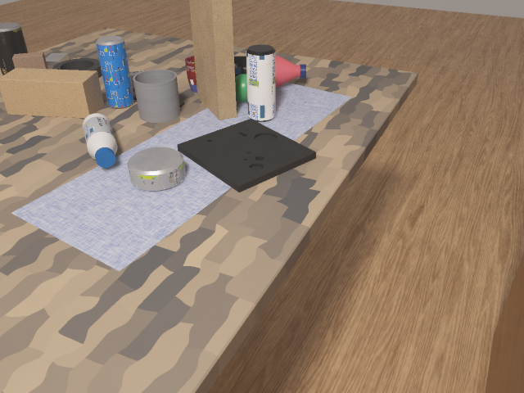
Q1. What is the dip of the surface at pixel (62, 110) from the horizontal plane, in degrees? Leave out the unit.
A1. 90

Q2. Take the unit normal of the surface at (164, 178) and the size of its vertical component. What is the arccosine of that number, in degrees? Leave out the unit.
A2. 90

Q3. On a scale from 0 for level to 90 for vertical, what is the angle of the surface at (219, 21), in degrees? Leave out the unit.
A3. 90

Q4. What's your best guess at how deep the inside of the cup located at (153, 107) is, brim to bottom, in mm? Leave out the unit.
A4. 71

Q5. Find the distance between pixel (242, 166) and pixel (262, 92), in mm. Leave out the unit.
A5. 194

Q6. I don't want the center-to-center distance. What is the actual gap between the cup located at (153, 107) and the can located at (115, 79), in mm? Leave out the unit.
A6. 35

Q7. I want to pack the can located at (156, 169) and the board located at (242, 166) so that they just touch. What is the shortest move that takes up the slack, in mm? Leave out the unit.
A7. 28

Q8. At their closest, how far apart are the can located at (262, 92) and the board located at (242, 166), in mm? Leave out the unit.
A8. 11

